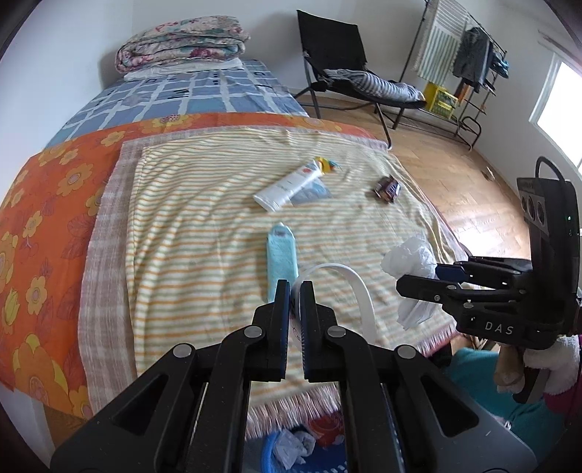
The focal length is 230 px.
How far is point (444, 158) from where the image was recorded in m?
1.531

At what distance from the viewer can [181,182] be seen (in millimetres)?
321

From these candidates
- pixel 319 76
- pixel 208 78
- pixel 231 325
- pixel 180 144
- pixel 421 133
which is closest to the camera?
pixel 231 325

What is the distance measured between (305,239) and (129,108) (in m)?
0.788

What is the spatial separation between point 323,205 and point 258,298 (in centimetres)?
18.3

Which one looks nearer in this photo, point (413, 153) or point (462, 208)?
point (462, 208)

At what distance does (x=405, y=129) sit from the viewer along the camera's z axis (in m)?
1.698

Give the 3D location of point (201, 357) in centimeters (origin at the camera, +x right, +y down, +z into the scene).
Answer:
(-3.2, 4.4, 6.9)

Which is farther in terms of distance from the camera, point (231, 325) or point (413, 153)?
point (413, 153)

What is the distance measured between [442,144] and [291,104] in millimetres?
1918

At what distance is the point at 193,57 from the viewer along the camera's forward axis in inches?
33.29

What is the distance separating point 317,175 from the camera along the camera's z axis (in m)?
0.378

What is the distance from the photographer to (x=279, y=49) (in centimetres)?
131.0

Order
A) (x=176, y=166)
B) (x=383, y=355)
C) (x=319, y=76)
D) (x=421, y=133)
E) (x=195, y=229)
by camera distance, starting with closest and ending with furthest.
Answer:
(x=383, y=355)
(x=195, y=229)
(x=176, y=166)
(x=319, y=76)
(x=421, y=133)

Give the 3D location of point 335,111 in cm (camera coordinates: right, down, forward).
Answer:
(34.9, -97.7, 156.7)

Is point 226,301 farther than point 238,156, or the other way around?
point 238,156

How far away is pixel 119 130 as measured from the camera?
1.387ft

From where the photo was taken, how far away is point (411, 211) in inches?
16.17

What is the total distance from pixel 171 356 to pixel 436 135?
8.817ft

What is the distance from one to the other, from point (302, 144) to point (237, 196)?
8.81 inches

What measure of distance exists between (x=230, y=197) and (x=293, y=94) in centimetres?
166.8

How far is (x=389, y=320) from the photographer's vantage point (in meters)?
0.259

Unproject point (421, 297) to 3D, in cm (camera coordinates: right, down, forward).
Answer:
(10.1, 4.8, 15.2)
